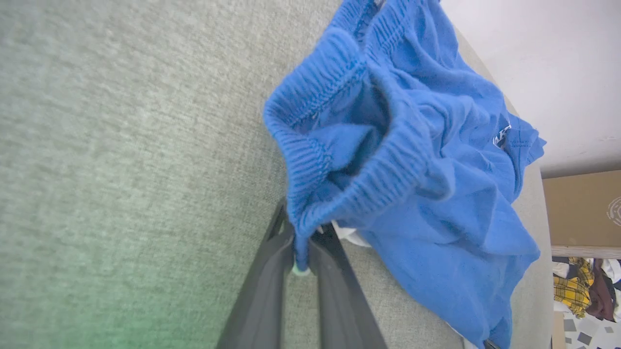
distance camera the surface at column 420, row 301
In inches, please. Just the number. 6
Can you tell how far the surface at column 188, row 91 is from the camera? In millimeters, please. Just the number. 86
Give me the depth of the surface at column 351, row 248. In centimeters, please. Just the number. 12
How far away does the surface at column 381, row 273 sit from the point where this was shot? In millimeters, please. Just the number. 132
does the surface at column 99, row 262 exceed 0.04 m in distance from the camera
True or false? True
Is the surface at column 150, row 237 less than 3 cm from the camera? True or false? False
